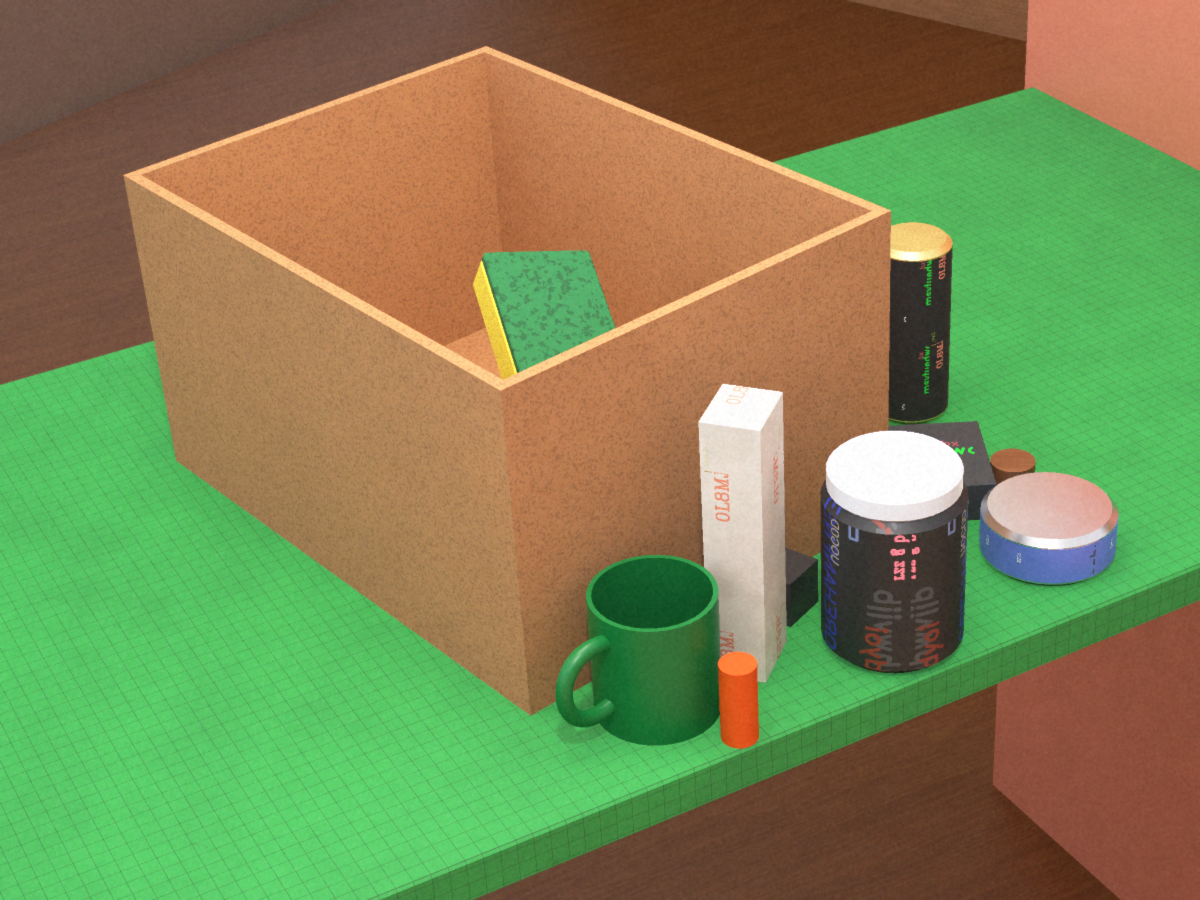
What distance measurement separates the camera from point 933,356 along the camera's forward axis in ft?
5.008

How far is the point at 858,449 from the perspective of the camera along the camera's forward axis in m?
1.301

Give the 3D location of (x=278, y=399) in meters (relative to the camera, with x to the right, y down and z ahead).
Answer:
(-0.202, -0.032, 1.404)

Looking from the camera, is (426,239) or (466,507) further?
(426,239)

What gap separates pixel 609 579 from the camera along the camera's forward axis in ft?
4.227

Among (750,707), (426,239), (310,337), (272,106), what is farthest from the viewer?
(272,106)

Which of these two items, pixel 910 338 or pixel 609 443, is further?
pixel 910 338

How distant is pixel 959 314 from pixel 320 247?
0.485 meters

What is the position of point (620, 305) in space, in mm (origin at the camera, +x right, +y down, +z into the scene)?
(15, -103, 1593)

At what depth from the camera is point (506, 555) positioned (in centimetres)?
125.2

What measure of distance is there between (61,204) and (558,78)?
2588 millimetres

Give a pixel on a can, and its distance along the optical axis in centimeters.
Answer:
[919, 322], 150.9 centimeters

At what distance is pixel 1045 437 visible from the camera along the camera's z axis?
1.532 m

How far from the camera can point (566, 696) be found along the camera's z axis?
123.8 centimetres

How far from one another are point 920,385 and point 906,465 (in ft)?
0.858

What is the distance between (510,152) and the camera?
1627 millimetres

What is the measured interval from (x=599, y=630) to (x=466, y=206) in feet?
1.631

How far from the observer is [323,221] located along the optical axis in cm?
156.7
